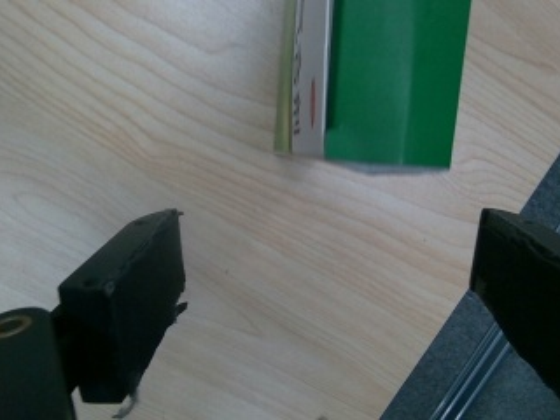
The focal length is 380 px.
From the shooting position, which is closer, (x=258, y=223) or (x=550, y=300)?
(x=550, y=300)

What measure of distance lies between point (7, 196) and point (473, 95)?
0.864 feet

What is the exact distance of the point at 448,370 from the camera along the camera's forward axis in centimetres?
103.9

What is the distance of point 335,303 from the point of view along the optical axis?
9.12 inches

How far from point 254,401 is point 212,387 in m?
0.028

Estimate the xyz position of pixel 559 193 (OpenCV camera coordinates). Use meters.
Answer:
(0.709, -0.042, 0.928)

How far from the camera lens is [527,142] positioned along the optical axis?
22.7cm

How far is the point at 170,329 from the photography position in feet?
0.733

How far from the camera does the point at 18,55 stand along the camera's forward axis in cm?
19.2

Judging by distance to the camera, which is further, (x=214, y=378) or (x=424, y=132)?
(x=214, y=378)

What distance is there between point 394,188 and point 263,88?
3.74 inches

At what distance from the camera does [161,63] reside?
0.654 ft

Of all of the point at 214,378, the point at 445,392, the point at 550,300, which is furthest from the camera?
the point at 445,392

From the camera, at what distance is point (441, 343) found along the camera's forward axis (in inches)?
40.15

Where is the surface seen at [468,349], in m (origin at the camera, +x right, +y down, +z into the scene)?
(0.523, 0.387, 1.030)

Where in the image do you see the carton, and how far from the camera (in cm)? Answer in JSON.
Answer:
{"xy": [382, 79], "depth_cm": 6.9}

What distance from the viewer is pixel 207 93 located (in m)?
0.204

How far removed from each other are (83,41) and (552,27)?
262mm
